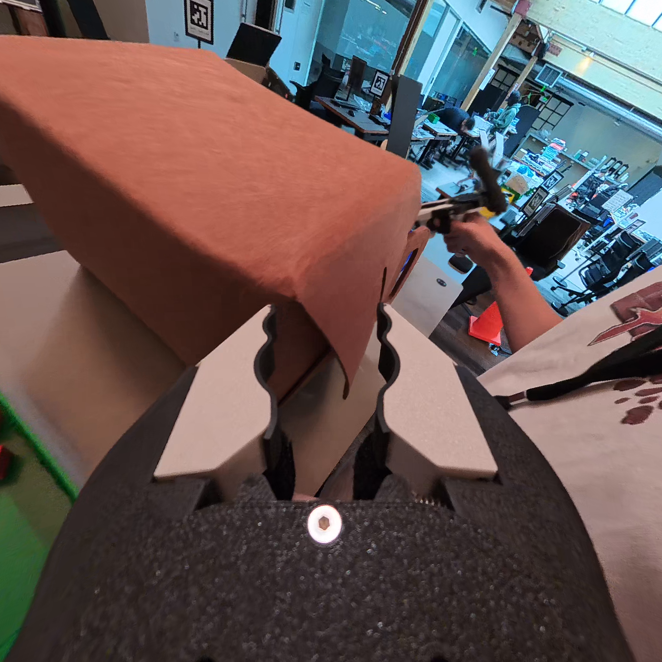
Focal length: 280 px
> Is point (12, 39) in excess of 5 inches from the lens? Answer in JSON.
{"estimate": true}
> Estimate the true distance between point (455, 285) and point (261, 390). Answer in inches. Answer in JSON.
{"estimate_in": 35.5}
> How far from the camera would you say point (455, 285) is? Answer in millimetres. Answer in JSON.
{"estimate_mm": 867}
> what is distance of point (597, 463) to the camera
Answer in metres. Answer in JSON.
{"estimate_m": 0.174}
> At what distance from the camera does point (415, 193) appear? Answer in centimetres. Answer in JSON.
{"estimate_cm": 31.3}
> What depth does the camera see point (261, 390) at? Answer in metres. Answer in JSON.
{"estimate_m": 0.082}
